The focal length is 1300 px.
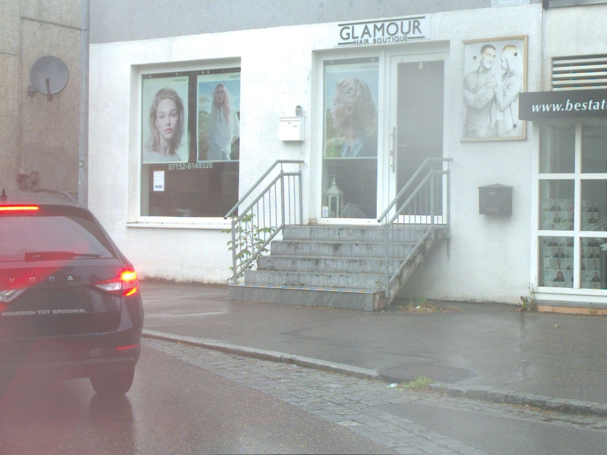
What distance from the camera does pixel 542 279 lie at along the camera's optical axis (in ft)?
50.7

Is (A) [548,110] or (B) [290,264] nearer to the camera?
(A) [548,110]

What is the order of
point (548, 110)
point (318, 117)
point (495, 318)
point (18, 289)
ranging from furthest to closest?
point (318, 117)
point (495, 318)
point (548, 110)
point (18, 289)

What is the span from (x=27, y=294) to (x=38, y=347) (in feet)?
1.11

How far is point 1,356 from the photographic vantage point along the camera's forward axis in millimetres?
8053

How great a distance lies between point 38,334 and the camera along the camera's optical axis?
320 inches

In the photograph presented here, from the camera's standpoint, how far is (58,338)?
8.20m

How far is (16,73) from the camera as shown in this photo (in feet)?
72.3

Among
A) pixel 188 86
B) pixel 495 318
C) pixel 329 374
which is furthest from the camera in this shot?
pixel 188 86

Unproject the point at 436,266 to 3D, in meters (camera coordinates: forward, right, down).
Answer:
(16.51, 1.68, 0.49)

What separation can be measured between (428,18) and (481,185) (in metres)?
2.26

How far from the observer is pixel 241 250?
16839 millimetres

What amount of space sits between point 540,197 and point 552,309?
55.9 inches

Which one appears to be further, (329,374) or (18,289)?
(329,374)

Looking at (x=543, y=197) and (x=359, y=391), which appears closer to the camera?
(x=359, y=391)

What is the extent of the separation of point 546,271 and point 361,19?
14.2ft

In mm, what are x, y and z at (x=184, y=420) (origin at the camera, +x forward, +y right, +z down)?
(8342, -762, 1229)

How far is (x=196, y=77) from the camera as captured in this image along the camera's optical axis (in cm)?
1931

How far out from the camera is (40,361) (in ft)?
26.8

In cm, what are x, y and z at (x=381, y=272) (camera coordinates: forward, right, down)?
(1569, 94, 55)

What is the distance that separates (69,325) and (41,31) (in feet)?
49.6

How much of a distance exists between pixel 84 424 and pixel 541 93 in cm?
914

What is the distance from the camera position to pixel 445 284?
1654 cm
